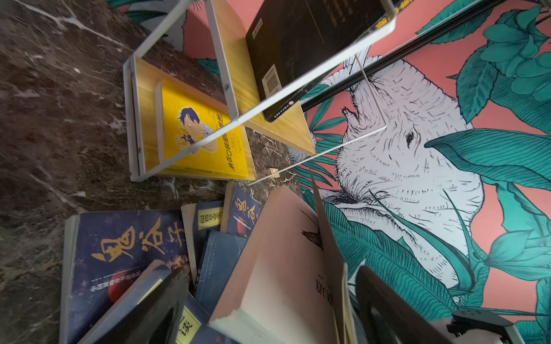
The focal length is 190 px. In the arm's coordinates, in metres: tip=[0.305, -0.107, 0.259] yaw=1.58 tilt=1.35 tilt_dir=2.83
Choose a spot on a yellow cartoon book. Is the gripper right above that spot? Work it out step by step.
Yellow cartoon book: at (195, 125)
Where the gripper would land: (81, 316)
Offset right in the image ≈ 0.024 m
Offset up in the image ≈ 0.280 m
Image right, in the arm's axes = (cos(yaw), sin(yaw)) = (cos(1.58), sin(1.58)) = (-0.009, 1.000)
Image up, in the arm's axes = (-sin(yaw), cos(yaw)) = (-1.000, -0.009)
Move = offset right · image right + offset up · image up = 0.024 · (-0.009, 1.000) + 0.280 · (-1.000, -0.009) = (-0.280, 0.021) m
New position = tip + move = (0.305, -0.107) + (-0.280, 0.021) = (0.025, -0.086) m
Distance to move = √((-0.280)² + 0.021²) = 0.281 m
Lined up (within 0.02 m)? 0.281 ≥ 0.02, so no
